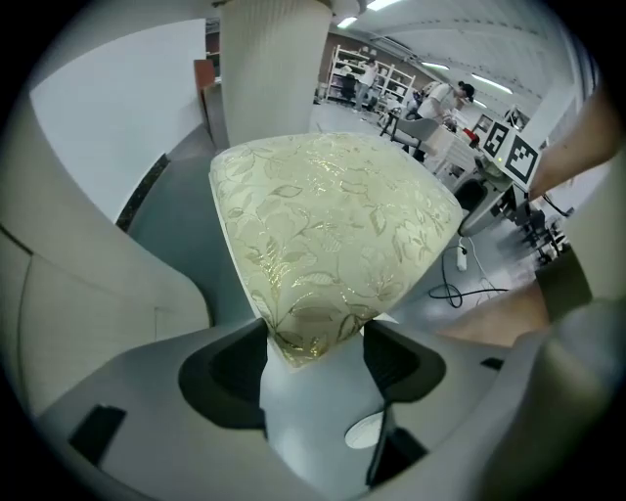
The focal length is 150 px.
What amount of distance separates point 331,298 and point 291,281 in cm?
2.4

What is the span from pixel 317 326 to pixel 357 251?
2.05 inches

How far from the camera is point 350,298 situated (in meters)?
0.082

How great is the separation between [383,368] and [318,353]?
1.43 inches

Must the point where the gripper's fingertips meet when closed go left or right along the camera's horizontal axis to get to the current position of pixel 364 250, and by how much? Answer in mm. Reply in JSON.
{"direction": "right", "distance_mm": 26}

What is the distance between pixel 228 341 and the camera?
51mm

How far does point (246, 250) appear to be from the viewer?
86mm

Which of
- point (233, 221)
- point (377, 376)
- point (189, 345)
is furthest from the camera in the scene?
point (233, 221)

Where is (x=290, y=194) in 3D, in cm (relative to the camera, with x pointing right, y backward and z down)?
(-1.7, -10.3, -4.0)

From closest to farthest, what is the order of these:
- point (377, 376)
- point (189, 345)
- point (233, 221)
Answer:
point (189, 345), point (377, 376), point (233, 221)

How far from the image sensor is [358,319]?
80 mm

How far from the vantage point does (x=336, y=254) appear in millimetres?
91

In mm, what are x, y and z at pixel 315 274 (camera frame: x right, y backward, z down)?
(1, -83, 15)

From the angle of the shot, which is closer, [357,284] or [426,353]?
[426,353]

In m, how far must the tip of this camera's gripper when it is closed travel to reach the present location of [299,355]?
0.042

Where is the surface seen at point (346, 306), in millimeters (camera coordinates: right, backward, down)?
(19, -80, 33)

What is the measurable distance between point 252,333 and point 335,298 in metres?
0.048

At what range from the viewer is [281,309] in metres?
0.075

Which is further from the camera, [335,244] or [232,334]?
[335,244]

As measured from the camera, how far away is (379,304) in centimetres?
8.6

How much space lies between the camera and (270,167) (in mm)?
112

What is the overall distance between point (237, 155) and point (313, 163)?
7.3cm

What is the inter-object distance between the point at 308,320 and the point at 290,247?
1.72 inches

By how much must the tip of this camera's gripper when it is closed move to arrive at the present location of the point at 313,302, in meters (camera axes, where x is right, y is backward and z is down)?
(-0.008, 0.032, -0.024)

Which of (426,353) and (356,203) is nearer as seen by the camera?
(426,353)

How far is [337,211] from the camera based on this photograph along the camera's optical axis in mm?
103
